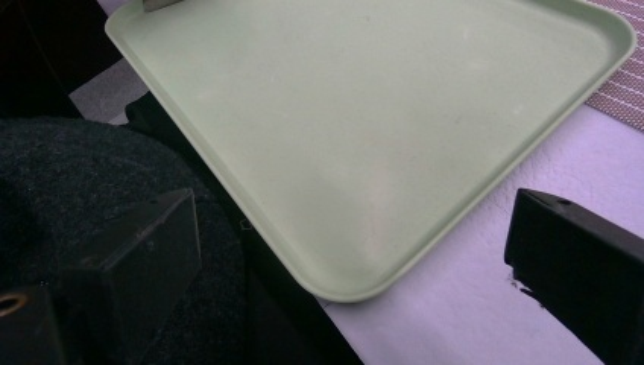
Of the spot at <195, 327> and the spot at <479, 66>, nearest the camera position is the spot at <195, 327>.
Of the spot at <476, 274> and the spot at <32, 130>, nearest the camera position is the spot at <476, 274>.
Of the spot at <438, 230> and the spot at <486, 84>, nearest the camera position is the spot at <438, 230>.
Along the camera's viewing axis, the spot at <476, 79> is 22 cm out.
